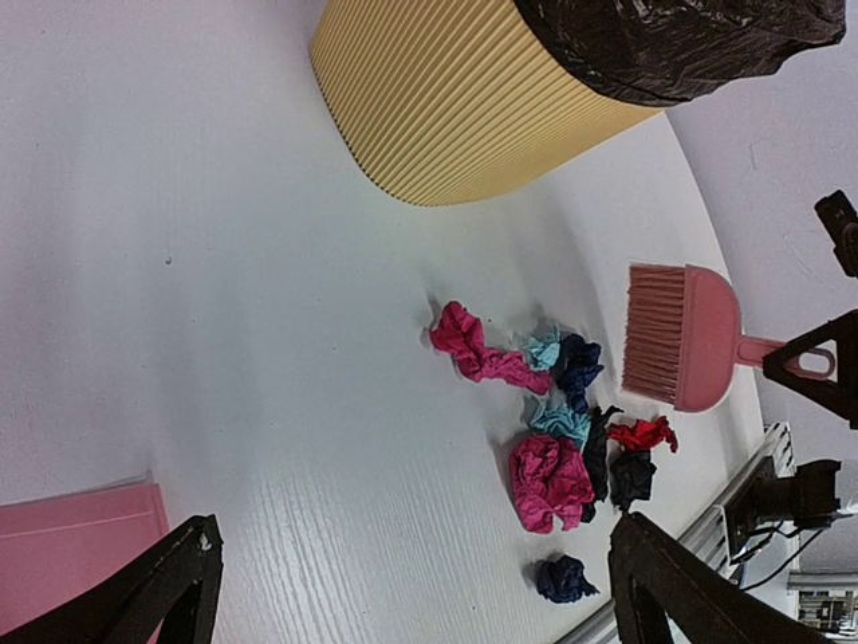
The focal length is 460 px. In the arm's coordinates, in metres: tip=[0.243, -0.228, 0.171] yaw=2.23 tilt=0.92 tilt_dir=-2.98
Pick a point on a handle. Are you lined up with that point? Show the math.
Handle: at (752, 349)
Going straight down, the gripper lands at: (256, 495)
Error right in the image ~ 0.299 m
Error up in the image ~ 0.085 m
Image right, in the arm's axes = (cos(yaw), sin(yaw)) = (cos(2.23), sin(2.23)) = (-0.612, 0.790)
Image up, in the arm's axes = (-sin(yaw), cos(yaw)) = (-0.790, -0.612)
Move = error right * image right + error up * image up = 0.299 * (-0.612, 0.790) + 0.085 * (-0.790, -0.612) = (-0.250, 0.184) m
Target = tip + move = (0.243, -0.228) + (-0.250, 0.184) = (-0.007, -0.044) m
Length of the move = sqrt((-0.250)**2 + 0.184**2) = 0.310 m
Lined up (within 0.02 m)? 0.310 >= 0.02, so no
